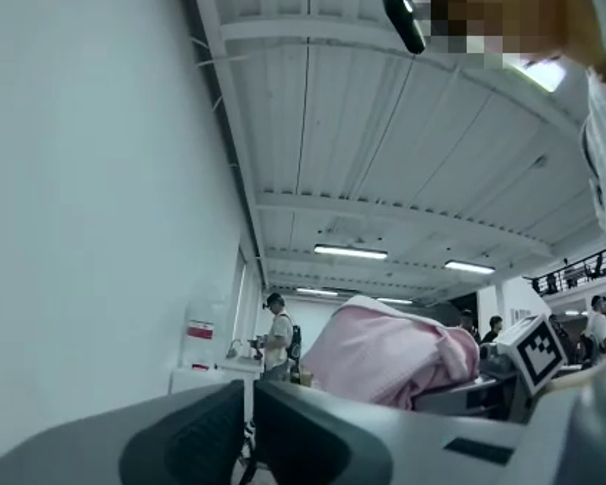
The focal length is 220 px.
Judging by eye, the point at [247, 129] is 6.1 feet from the camera.
The camera is separated from the point at [254, 373] by 6.6 feet.
Measured from the camera, the point at [420, 234] is 10.8 feet away.
Of the point at [128, 108] and the point at [203, 300], nearest the camera position is the point at [128, 108].
Measured from the camera, the point at [256, 244] sits behind the point at [211, 254] by 6.9 feet.
